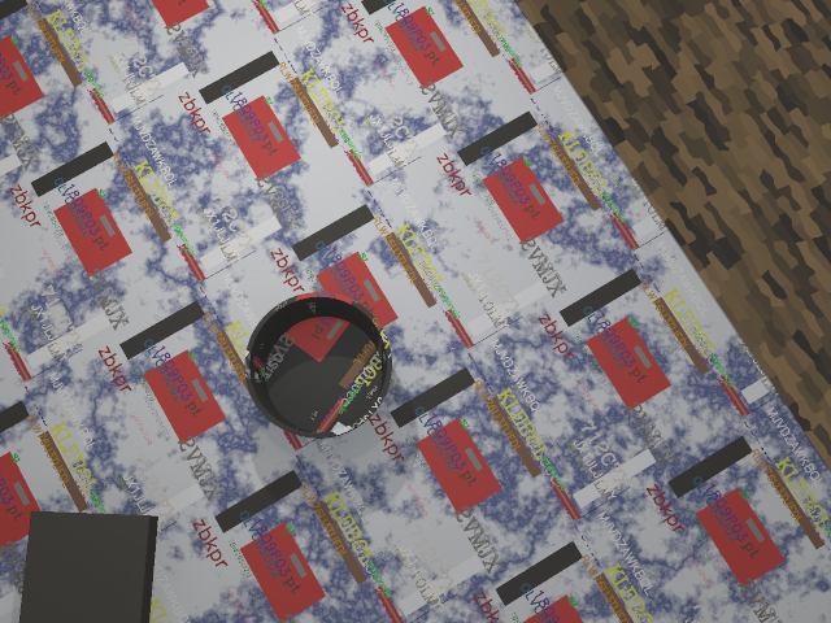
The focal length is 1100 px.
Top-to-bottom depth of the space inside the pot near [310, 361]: 5.2 cm
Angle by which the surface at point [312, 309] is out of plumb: 7°
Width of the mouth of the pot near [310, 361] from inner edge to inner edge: 10.7 cm
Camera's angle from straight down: 12°
